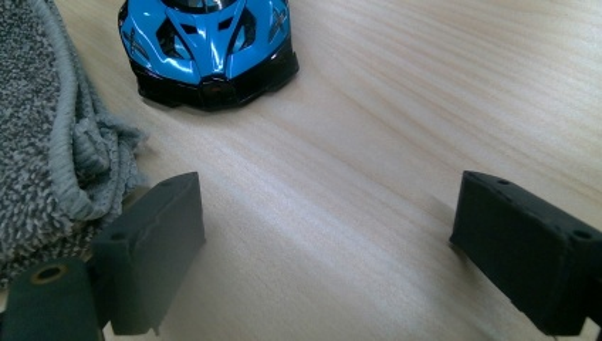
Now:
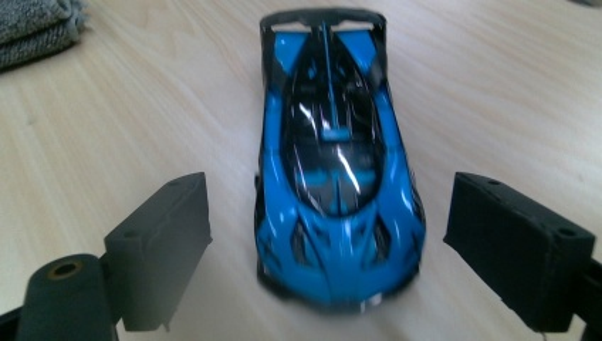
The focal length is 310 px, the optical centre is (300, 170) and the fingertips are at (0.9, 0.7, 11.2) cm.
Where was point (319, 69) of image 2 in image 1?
out of view
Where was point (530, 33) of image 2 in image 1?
out of view
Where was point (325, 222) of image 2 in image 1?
[193, 17]
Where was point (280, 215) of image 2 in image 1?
[144, 13]
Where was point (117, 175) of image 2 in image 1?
out of view
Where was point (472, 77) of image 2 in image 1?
out of view
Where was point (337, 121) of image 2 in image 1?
out of view
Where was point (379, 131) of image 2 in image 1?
out of view
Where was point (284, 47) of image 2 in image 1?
out of view
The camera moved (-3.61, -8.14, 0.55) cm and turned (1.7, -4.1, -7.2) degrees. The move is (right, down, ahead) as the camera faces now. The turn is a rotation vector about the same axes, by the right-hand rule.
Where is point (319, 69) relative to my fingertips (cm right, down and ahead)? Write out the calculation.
In image 1: out of view, so can't triangulate
Depth by eye ~ 15.3 cm
Right of the camera = (x - centre x) * depth / focal length = (319 - 300) * 15.3 / 310 = 0.9 cm
Down from the camera = (y - centre y) * depth / focal length = (69 - 170) * 15.3 / 310 = -5.0 cm
From the fingertips = (right, down, depth) - fingertips = (0.9, -5.0, 15.3) - (0.9, 0.7, 11.2) = (0.0, -5.7, 4.1) cm
Between the fingers? no
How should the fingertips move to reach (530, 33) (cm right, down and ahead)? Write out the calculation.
In image 1: out of view, so can't triangulate
Depth by eye ~ 21.0 cm
Right of the camera ~ 15.8 cm
Down from the camera ~ -9.4 cm
From the fingertips = (right, down, depth) - fingertips = (15.8, -9.4, 21.0) - (0.9, 0.7, 11.2) = (14.9, -10.1, 9.8) cm
Between the fingers? no
